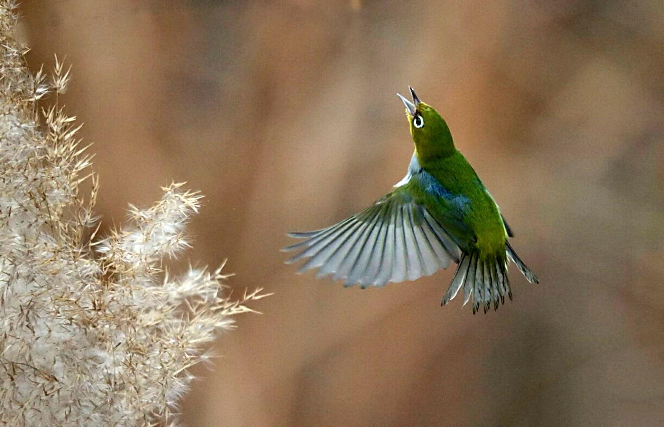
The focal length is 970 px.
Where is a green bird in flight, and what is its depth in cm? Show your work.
Location: (423, 226)
Endpoints: (285, 248), (500, 214)
Size in pixels = √((500 - 285)² + (248 - 214)²) = 218 px
Real size ≈ 9.5 cm
Distance from the camera = focal length · real size / size in pixels = 970 · 9.5 / 218 = 42.3 cm
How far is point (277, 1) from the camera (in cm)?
51.6
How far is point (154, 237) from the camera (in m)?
0.357
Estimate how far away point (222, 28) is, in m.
0.516
